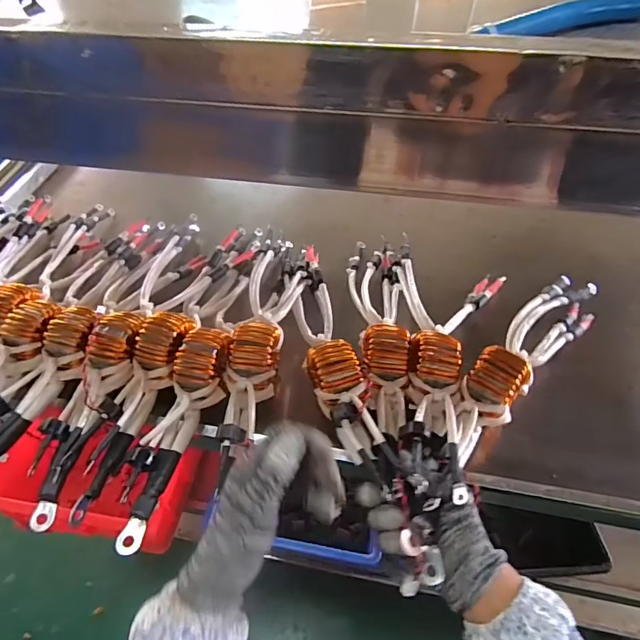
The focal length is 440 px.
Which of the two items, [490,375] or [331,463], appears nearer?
[331,463]

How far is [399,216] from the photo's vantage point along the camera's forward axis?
754mm

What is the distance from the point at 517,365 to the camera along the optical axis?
1.454ft

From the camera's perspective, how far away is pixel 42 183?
842 millimetres

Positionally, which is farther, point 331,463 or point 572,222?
point 572,222

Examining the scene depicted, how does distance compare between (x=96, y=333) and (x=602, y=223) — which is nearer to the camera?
(x=96, y=333)

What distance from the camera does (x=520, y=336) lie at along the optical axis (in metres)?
0.513

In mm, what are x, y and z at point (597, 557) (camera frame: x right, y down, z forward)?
(449, 384, 707)

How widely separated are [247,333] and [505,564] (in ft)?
1.062

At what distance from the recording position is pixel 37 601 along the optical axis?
3.999 feet

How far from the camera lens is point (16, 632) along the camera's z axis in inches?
46.99

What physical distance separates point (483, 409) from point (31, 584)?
142.2cm

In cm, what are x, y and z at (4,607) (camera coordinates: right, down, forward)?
(-88.5, 80.5, 122.3)

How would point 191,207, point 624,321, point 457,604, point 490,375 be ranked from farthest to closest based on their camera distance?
1. point 191,207
2. point 624,321
3. point 490,375
4. point 457,604

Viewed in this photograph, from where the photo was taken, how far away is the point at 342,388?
1.493 ft

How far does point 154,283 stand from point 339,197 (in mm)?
350

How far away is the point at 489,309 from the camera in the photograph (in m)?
0.631

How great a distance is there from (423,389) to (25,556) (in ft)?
4.599

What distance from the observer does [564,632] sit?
326 millimetres

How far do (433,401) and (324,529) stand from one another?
45.3 centimetres

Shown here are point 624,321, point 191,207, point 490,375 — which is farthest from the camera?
point 191,207

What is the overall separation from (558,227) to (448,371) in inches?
15.85

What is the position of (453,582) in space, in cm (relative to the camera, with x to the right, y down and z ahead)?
(10.8, 21.2, 35.2)
